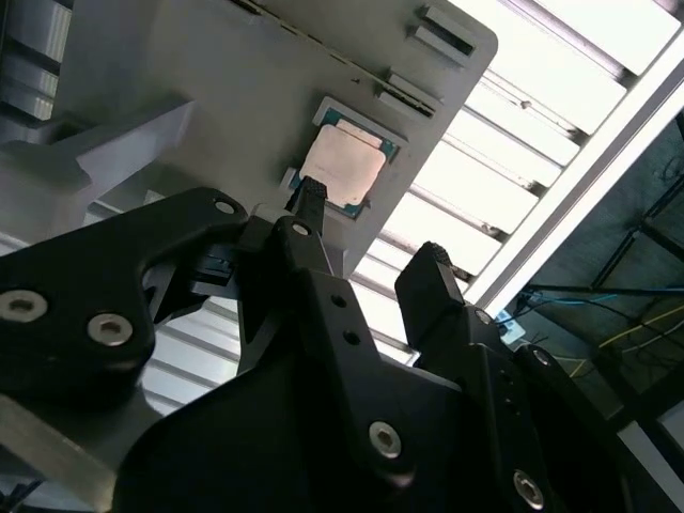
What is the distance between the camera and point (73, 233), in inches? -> 3.1 inches.
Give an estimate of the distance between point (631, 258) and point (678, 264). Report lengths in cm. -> 15.1 centimetres.
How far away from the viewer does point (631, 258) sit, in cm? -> 122.1 centimetres.
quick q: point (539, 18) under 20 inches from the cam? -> Yes.
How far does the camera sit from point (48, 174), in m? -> 0.134 metres.
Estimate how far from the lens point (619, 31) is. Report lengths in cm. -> 23.9 centimetres.
